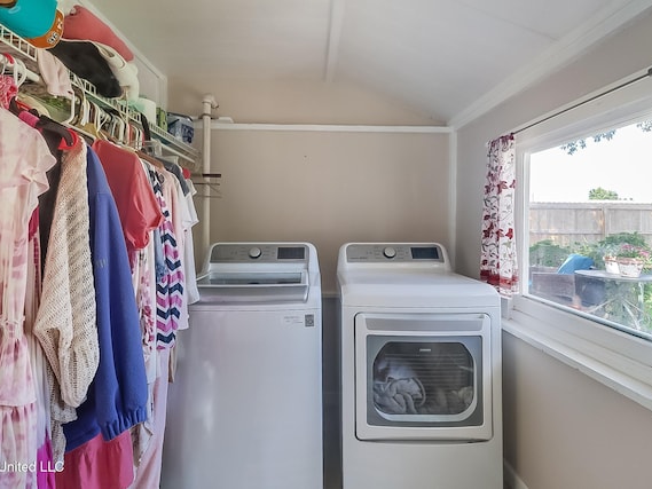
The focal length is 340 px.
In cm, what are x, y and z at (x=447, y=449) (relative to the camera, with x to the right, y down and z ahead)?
(53, 89, 147)

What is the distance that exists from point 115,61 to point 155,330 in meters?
0.96

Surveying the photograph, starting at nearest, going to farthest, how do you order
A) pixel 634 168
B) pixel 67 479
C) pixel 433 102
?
pixel 67 479 < pixel 634 168 < pixel 433 102

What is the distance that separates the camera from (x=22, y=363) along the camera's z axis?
2.35 feet

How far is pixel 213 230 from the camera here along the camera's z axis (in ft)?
7.83

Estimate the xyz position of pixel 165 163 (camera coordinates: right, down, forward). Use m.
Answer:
(-0.72, -0.37, 1.53)

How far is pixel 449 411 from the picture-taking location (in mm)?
1519

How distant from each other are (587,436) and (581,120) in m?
1.14

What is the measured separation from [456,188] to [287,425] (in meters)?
1.82

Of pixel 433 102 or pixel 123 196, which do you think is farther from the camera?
pixel 433 102

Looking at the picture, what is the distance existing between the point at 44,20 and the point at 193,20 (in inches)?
40.2

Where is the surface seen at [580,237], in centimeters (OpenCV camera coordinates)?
(104, -3, 136)

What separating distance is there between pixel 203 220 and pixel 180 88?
937 millimetres

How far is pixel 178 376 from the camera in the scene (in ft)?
4.78

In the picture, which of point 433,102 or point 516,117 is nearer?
point 516,117

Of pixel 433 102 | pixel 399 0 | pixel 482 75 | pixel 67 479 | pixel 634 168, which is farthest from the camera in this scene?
pixel 433 102

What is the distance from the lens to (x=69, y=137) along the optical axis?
0.85 metres

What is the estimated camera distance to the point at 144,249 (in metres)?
1.11

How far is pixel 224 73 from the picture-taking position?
7.70 ft

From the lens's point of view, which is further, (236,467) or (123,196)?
(236,467)

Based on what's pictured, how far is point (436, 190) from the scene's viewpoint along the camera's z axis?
2.40 m

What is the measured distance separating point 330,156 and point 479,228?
1.09m

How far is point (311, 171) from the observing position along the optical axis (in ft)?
7.80
